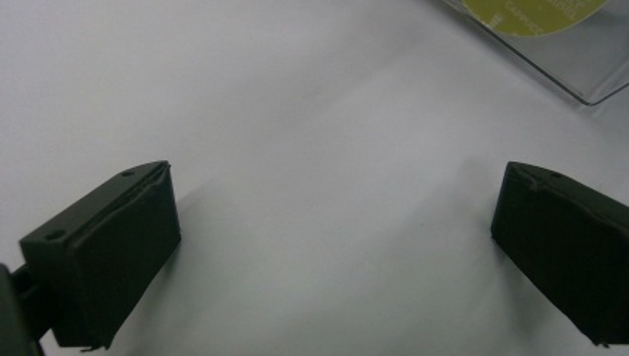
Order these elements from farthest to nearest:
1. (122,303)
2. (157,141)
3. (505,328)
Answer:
(157,141) → (505,328) → (122,303)

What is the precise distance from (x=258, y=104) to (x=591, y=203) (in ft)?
0.309

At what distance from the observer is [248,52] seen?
0.122 metres

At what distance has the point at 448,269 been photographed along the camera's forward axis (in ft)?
0.298

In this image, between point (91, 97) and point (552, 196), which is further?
point (91, 97)

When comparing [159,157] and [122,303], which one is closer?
[122,303]

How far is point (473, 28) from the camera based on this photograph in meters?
0.128

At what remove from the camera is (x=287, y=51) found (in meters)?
0.123

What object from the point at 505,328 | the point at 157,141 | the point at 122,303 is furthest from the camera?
the point at 157,141

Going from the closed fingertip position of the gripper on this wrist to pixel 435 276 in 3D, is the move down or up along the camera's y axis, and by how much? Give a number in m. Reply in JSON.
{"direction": "down", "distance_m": 0.021}

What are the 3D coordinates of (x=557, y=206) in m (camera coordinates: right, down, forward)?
(0.050, 0.006, 0.066)

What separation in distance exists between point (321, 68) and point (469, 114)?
55 mm

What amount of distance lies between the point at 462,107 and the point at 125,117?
11.8 cm

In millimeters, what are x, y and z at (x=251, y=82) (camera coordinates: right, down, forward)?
(-22, -35, 117)

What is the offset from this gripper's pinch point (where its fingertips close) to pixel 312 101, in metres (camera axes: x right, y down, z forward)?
(-0.011, -0.033, 0.001)

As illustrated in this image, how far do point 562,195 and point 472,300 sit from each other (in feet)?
0.126

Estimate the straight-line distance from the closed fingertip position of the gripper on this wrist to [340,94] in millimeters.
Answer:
37

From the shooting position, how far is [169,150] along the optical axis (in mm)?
105

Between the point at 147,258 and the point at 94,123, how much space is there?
2.56 inches

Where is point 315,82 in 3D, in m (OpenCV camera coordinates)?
(0.001, -0.035, 0.117)

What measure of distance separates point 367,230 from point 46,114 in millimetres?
116

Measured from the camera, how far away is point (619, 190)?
0.101 m

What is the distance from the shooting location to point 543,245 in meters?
0.070

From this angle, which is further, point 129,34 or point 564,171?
point 129,34

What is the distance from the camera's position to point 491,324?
0.085 m

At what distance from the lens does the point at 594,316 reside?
0.197 ft

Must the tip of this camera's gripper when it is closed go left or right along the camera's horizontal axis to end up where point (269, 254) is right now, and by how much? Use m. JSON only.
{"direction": "left", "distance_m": 0.023}
